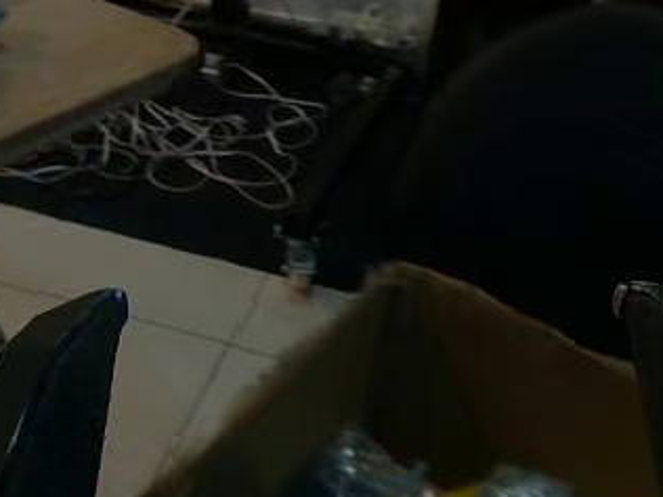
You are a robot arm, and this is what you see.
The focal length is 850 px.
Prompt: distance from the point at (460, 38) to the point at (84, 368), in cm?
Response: Around 94.0 cm, point to point.

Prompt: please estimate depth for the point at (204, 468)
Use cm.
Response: Maybe 44.5 cm.

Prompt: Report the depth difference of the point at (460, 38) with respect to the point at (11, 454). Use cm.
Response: By about 90.8 cm.

